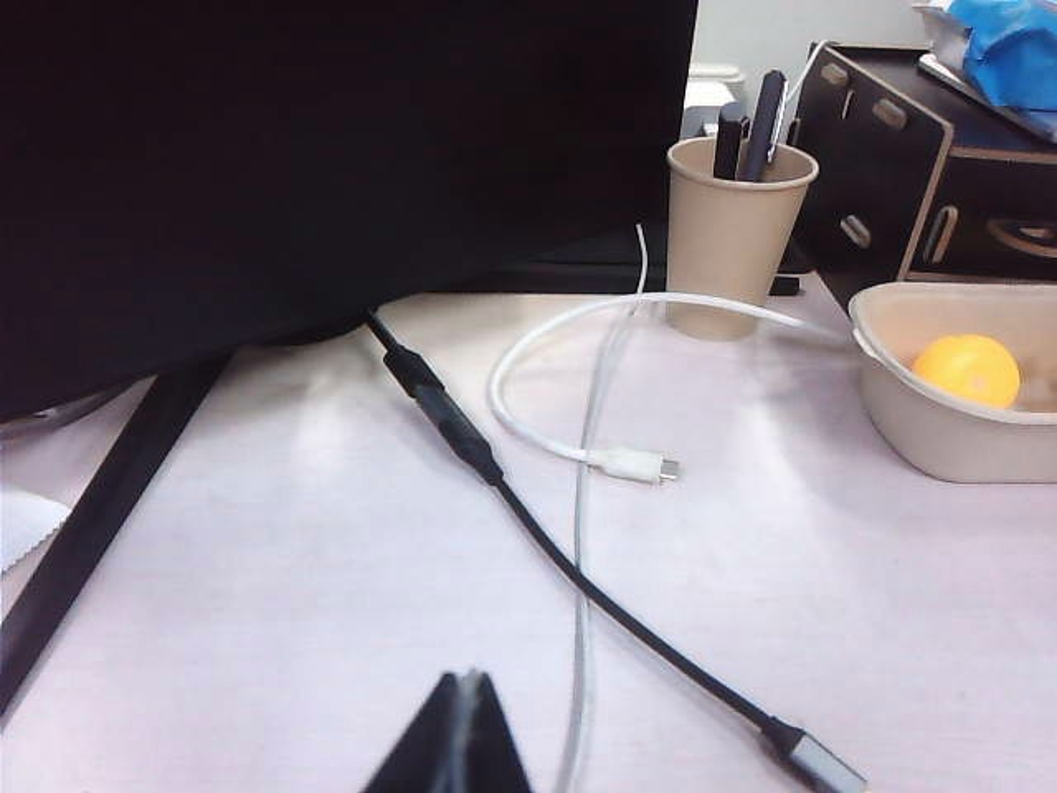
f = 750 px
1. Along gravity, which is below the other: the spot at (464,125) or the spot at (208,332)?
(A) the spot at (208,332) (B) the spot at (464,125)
A
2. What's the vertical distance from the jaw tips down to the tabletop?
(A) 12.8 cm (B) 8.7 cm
A
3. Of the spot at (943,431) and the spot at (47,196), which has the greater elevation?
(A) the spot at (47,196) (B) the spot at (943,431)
A
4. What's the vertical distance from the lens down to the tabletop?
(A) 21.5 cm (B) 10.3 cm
A
